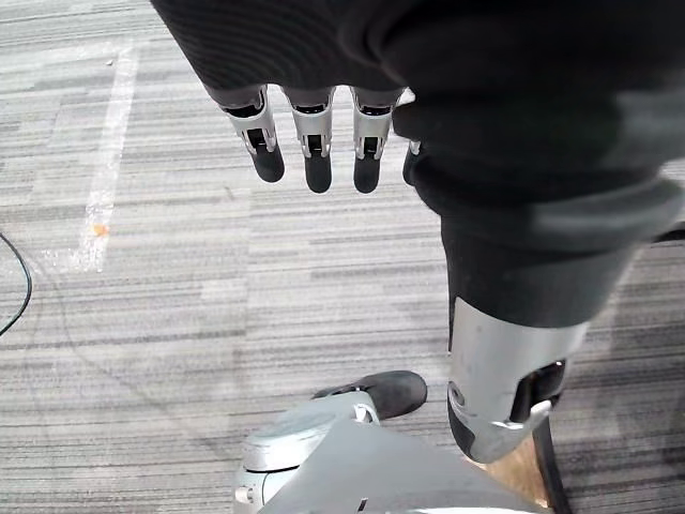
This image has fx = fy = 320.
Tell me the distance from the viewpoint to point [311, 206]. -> Estimated at 64.5 centimetres.
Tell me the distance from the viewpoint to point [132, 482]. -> Estimated at 49.9 centimetres.
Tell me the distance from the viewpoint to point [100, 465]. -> Estimated at 50.8 centimetres.
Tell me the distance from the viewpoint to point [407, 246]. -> Estimated at 60.7 centimetres.
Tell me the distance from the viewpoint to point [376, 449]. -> Estimated at 19.2 centimetres.
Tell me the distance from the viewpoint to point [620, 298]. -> Estimated at 57.0 centimetres.
